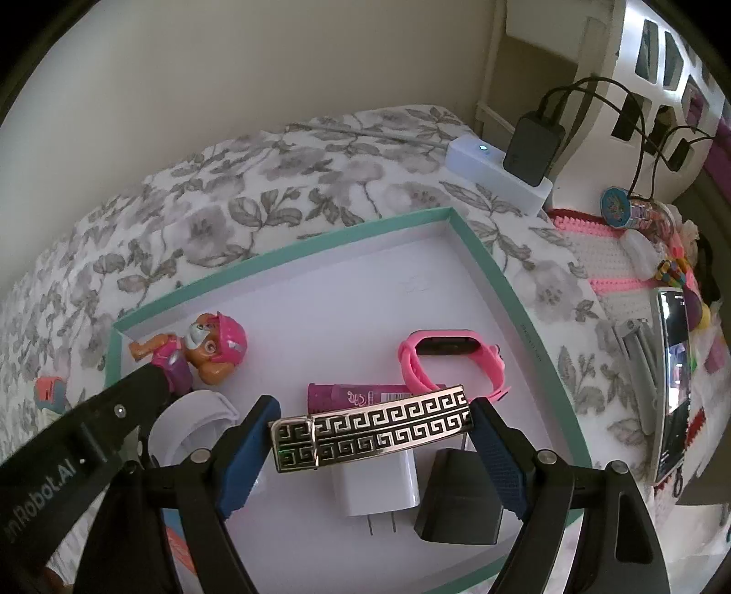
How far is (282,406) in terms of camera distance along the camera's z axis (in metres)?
0.162

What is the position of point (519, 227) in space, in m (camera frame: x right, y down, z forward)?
(0.141, -0.090, 0.230)

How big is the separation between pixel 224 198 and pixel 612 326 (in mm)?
410

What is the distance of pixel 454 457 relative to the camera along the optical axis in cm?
12.4

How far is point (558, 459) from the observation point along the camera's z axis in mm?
65

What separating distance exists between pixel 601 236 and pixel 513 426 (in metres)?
0.276

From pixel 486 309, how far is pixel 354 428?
0.136 m

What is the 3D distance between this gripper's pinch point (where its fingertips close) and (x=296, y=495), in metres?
0.080

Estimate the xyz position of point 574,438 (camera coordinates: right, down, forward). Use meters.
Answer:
(0.125, 0.071, 0.128)

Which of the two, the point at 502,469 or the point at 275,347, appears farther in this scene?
the point at 275,347

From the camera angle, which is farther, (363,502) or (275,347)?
(275,347)

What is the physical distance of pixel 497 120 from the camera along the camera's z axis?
1.133 ft

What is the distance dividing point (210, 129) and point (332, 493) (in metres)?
0.486

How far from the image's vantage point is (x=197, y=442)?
0.149 metres

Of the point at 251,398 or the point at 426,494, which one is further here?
the point at 251,398

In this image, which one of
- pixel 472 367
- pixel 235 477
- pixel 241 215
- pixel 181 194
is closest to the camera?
pixel 235 477

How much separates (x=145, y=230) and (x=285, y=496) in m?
0.320

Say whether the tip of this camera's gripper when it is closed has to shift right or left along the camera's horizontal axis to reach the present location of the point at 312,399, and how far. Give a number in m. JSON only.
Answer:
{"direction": "left", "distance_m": 0.034}

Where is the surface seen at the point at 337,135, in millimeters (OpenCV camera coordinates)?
(-42, -237, 299)

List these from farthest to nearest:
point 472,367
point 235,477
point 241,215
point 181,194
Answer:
1. point 181,194
2. point 241,215
3. point 472,367
4. point 235,477

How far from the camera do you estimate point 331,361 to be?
0.572 feet

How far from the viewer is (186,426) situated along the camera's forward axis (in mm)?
113

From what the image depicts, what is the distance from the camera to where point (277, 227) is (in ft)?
0.749

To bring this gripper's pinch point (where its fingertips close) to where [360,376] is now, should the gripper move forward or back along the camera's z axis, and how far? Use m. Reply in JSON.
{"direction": "forward", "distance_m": 0.041}

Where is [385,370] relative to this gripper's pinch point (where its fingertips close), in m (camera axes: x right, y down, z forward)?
(0.008, -0.007, 0.043)

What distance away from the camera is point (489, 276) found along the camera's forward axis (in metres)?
0.182

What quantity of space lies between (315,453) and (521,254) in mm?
222
